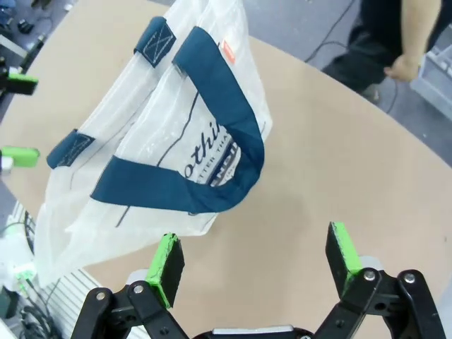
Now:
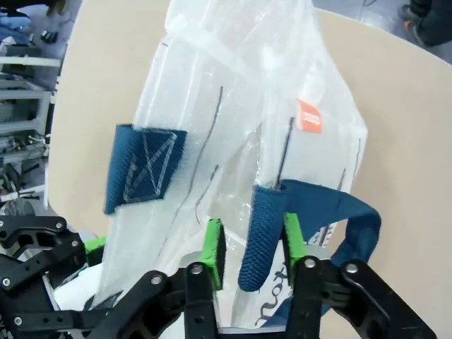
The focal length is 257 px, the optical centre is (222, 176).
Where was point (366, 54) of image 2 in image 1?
[295, 80]
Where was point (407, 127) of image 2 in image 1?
[315, 132]
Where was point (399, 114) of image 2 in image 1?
[311, 122]
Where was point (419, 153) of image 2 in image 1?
[322, 151]
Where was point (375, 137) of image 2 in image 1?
[289, 135]
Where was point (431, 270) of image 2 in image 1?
hidden
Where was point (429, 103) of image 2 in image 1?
[336, 119]
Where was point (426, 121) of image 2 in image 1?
[331, 130]
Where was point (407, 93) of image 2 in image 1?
[320, 110]
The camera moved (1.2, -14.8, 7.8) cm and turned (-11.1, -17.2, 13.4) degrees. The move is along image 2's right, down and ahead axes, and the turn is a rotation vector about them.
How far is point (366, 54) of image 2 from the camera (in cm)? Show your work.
Match in image 1: (295, 80)
Lens distortion: too large to triangulate
Depth ≈ 29.8 cm
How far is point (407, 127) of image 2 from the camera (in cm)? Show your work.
Match in image 1: (315, 132)
Lens distortion: too large to triangulate
Depth ≈ 28.3 cm
